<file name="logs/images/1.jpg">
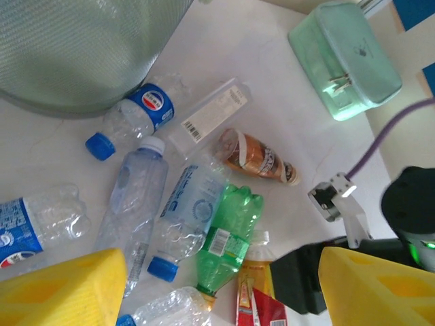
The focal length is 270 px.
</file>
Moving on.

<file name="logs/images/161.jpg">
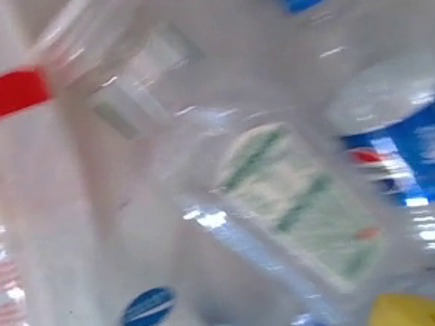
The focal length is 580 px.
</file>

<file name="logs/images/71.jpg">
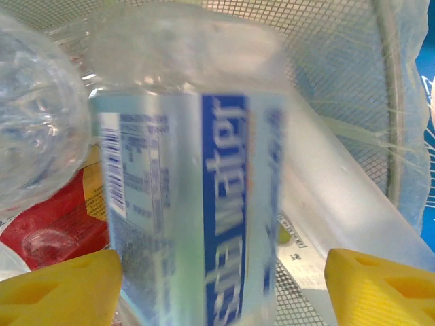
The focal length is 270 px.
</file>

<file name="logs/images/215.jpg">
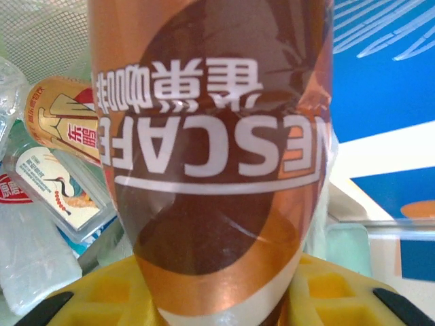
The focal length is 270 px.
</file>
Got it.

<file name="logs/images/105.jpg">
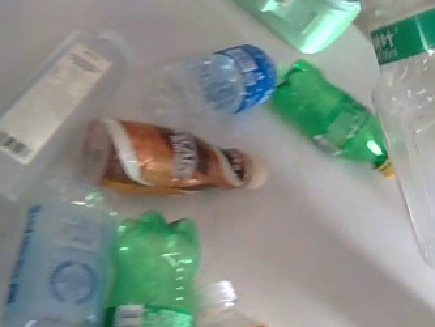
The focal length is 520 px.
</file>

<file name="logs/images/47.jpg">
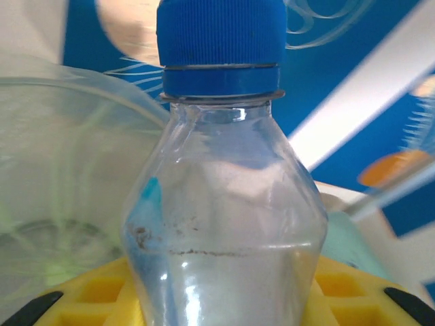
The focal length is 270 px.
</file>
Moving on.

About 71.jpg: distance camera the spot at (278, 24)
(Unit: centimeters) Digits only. 16.4
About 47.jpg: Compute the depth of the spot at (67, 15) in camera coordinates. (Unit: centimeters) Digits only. 32.0
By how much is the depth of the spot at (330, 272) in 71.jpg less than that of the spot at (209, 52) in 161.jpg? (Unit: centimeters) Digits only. 16.2
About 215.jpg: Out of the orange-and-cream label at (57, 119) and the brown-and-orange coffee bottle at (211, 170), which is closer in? brown-and-orange coffee bottle
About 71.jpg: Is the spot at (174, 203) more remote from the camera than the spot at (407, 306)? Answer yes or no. Yes.
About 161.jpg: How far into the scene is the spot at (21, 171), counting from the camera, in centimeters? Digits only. 18.7
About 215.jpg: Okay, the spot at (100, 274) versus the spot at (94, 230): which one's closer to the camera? spot at (100, 274)
